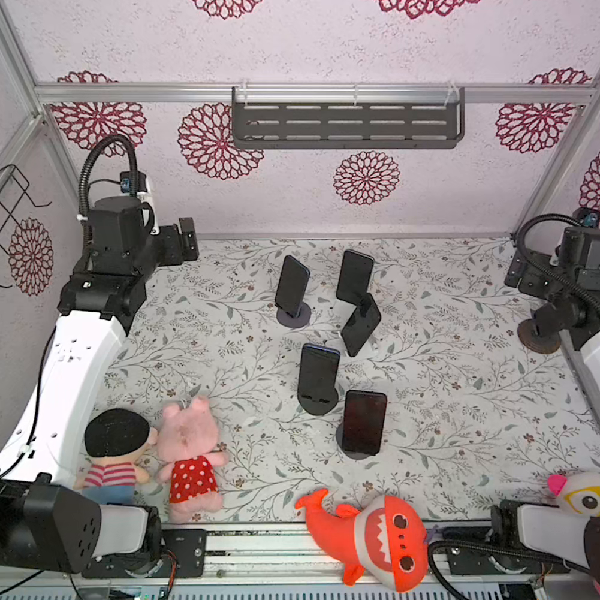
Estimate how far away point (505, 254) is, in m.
1.210
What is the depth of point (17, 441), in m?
0.419
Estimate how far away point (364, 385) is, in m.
0.957
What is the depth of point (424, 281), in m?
1.148
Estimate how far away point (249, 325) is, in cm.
105.9
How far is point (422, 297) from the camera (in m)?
1.111
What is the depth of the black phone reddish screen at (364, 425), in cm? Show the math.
Actual size: about 7.9 cm
Edges: (342, 420), (385, 430)
Size in pixels = sqrt((385 - 342)^2 + (430 - 420)^2) = 44 px
Focal length: about 450 px
Depth = focal length * actual size / size in pixels = 450 * 7.9 / 44 = 80.8 cm
